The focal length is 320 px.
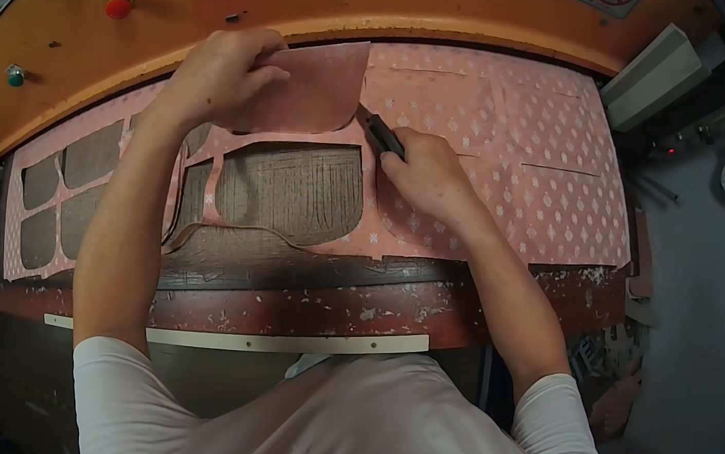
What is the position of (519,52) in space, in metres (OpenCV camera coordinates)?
(0.284, -0.310, 0.446)

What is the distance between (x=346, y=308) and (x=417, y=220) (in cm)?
15.7

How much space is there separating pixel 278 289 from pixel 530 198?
39.8cm

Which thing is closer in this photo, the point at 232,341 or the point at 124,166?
the point at 124,166

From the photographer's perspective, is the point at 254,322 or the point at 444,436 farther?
the point at 254,322

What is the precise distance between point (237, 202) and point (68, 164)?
1.516ft

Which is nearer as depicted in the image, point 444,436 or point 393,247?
point 444,436

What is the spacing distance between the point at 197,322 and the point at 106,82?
1.618 feet

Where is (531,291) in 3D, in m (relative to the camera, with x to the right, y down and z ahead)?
(0.173, 0.060, 0.283)

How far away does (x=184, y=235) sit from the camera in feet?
1.379

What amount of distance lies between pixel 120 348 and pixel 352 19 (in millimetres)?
508

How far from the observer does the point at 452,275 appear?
438 mm

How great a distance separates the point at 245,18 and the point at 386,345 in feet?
1.700

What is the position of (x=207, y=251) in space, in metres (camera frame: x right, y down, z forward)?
(-0.225, 0.033, 0.420)

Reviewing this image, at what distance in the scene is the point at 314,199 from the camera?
0.429m

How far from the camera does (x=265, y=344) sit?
0.411 metres

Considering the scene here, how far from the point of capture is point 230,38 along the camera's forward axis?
0.212 m

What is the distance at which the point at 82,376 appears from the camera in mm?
161

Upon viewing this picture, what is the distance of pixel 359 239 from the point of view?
0.415 m

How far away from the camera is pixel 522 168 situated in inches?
17.04

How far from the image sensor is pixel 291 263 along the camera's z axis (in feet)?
1.386
